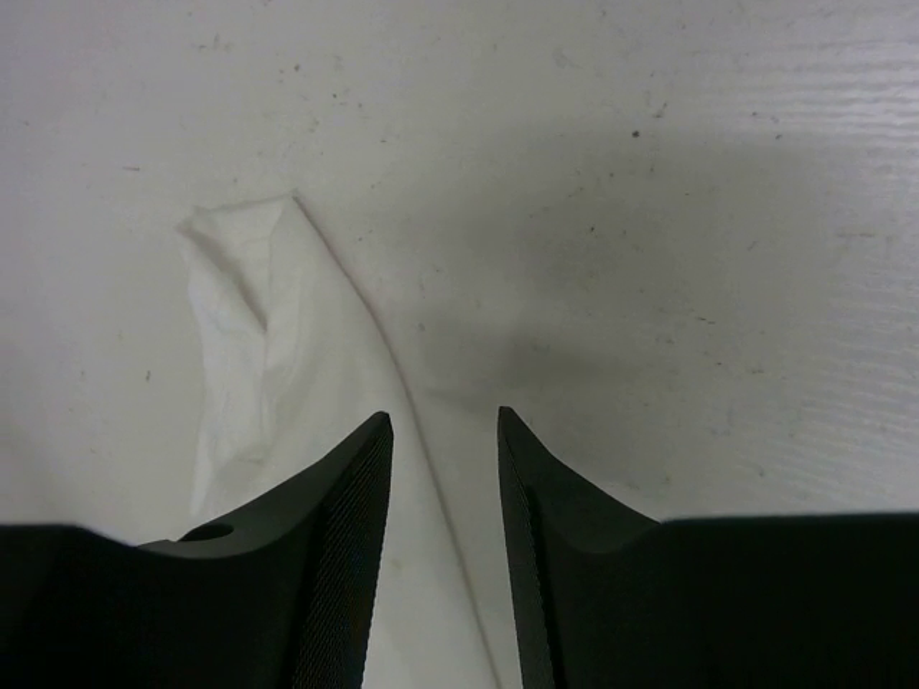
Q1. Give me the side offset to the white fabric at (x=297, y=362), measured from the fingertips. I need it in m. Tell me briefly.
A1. Best guess: 0.052m to the left.

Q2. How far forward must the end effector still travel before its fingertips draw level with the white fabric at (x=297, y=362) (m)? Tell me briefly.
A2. About 0.042m.

